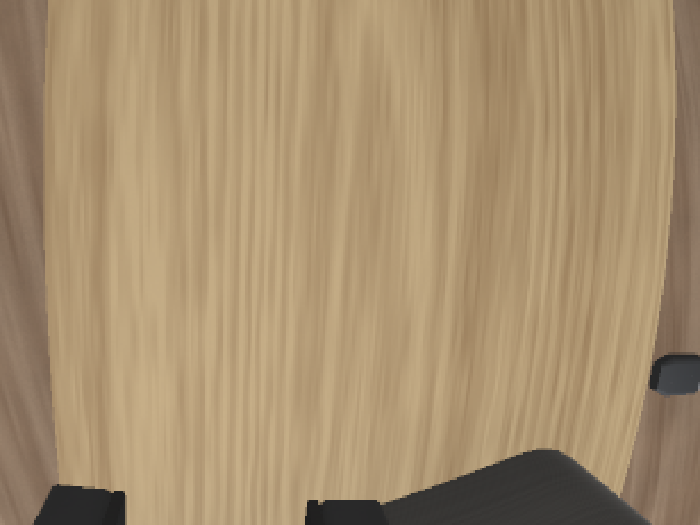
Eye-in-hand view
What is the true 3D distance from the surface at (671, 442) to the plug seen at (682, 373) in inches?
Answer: 1.5 inches
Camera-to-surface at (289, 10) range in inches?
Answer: 6.6 inches
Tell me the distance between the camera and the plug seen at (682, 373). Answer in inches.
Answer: 8.6 inches
